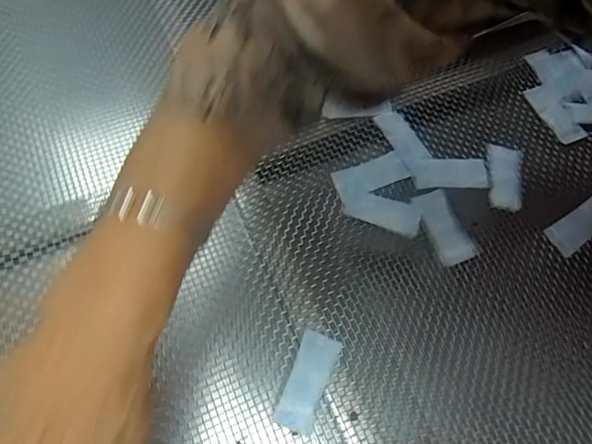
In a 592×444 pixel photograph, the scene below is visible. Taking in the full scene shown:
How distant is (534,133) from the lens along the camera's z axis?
42.6cm

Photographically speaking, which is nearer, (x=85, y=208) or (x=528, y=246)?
(x=528, y=246)

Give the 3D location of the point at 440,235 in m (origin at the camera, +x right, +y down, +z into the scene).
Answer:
(0.126, 0.012, 0.374)

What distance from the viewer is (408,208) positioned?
1.251 feet

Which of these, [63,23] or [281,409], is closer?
[281,409]

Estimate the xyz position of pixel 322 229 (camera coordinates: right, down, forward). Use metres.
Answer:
(0.023, 0.007, 0.371)

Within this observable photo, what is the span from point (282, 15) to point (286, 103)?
4.6cm

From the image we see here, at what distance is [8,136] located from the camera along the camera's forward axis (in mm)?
669

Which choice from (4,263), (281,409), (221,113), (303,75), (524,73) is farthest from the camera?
(524,73)

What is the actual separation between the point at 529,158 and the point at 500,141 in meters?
0.03

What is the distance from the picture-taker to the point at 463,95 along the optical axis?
43.7 centimetres

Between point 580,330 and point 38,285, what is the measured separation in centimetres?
44.0

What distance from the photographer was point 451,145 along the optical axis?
1.372ft

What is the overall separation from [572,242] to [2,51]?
75.4cm

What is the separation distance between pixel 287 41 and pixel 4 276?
280 millimetres

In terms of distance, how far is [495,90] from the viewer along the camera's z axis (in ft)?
1.46

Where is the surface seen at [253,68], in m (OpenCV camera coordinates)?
(-0.022, -0.080, 0.224)

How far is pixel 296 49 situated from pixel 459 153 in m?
0.24

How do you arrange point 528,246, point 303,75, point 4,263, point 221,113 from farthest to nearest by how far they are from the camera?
point 528,246 > point 4,263 > point 303,75 > point 221,113

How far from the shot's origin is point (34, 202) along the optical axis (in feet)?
2.06

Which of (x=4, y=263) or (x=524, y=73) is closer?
(x=4, y=263)

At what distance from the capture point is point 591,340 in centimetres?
35.4

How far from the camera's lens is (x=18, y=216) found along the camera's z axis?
0.62 meters
